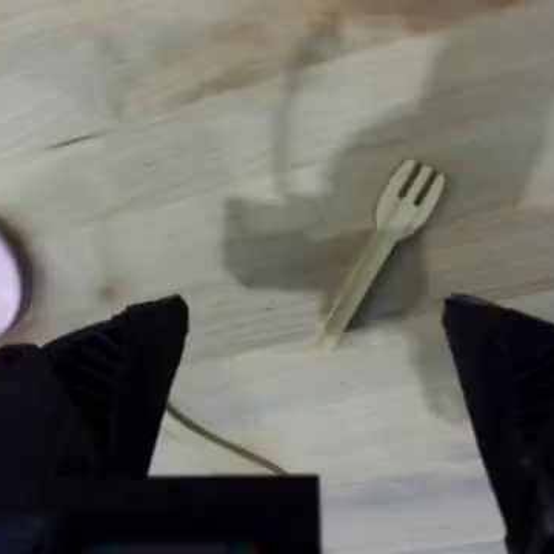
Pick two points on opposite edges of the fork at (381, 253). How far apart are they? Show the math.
True size ≈ 10.7 cm
Opposite edges: (336, 346), (426, 165)
Size in the image = √((426 - 336)² + (346 - 165)²) = 202 px
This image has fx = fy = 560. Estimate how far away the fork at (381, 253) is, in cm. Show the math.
Distance = focal length × true size / size in the image = 560 × 10.7 / 202 = 29.7 cm
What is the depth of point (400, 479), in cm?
32.6
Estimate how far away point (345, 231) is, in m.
0.292
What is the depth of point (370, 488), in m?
0.331
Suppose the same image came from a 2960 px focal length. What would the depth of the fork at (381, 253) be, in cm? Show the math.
Distance = focal length × true size / size in the image = 2960 × 10.7 / 202 = 156.8 cm
